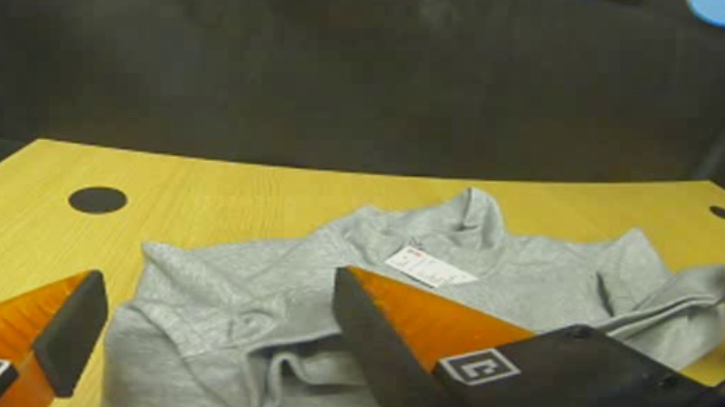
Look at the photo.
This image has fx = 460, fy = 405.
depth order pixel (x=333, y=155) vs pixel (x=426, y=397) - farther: Pixel (x=333, y=155).
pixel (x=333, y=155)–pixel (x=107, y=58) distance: 30.4 centimeters.
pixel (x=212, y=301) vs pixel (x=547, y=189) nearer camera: Pixel (x=212, y=301).
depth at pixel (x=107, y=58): 41.4 centimeters.
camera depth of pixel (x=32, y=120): 42.9 centimeters.
